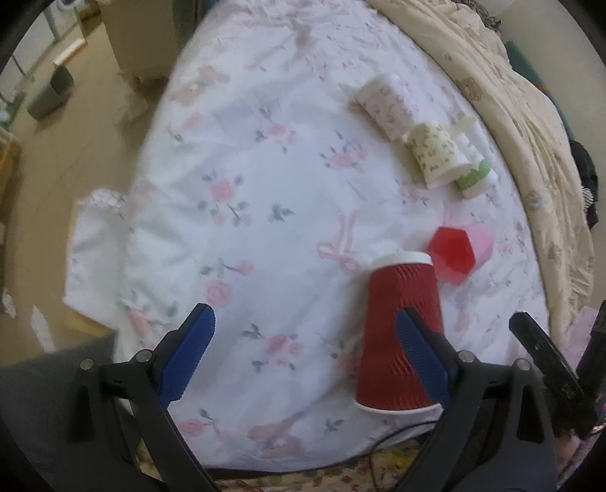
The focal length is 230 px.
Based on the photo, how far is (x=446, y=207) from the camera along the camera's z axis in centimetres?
27.5

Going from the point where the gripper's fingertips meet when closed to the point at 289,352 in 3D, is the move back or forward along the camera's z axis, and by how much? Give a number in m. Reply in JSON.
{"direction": "forward", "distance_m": 0.046}

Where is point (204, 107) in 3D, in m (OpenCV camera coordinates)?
(-0.091, -0.123, 0.172)

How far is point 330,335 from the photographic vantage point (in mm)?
193

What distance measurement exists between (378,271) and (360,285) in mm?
32

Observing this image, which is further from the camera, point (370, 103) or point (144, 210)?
point (370, 103)

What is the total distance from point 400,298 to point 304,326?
3.22 inches

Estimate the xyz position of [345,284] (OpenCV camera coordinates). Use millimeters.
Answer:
(38, 38, 209)

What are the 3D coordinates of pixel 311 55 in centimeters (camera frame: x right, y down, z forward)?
(1.0, -24.3, 23.1)

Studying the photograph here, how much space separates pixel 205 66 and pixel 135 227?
0.189m

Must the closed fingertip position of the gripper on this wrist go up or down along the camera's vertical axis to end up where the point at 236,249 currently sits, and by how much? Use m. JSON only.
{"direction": "up", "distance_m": 0.030}

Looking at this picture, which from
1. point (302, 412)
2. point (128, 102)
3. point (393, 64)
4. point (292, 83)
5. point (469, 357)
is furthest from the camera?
point (128, 102)

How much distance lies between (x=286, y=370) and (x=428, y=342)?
0.427ft

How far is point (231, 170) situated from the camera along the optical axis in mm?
188

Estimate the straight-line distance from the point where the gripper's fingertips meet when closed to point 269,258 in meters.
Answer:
0.065

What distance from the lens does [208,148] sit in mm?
174

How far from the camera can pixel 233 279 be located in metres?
0.166

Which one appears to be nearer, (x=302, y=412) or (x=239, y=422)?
(x=239, y=422)

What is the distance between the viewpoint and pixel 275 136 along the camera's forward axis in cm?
21.3

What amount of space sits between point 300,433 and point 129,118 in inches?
39.15

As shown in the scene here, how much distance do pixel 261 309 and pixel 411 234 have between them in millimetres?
181

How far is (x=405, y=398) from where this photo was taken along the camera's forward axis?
4.99 inches

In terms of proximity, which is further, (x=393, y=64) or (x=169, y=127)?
(x=393, y=64)

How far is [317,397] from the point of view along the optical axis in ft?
0.565

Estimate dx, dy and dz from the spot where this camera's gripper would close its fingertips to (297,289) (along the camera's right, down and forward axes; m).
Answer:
(-0.005, 0.004, 0.060)

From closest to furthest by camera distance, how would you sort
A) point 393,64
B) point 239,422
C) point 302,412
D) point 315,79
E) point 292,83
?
1. point 239,422
2. point 302,412
3. point 292,83
4. point 315,79
5. point 393,64

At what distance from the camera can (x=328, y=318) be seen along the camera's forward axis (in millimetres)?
195
